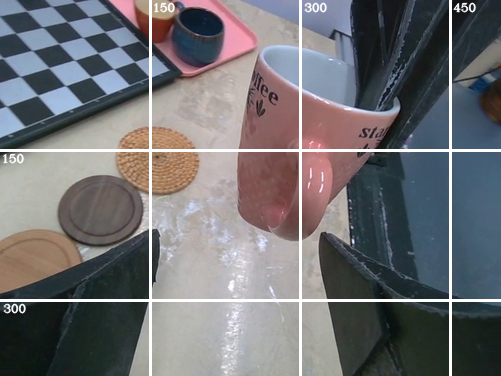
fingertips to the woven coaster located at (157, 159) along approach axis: 223 millimetres
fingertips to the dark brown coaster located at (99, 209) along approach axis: 138 millimetres
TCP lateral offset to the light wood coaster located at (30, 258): 217 millimetres left
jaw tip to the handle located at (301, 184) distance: 53 millimetres
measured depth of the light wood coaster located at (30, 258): 304 millimetres
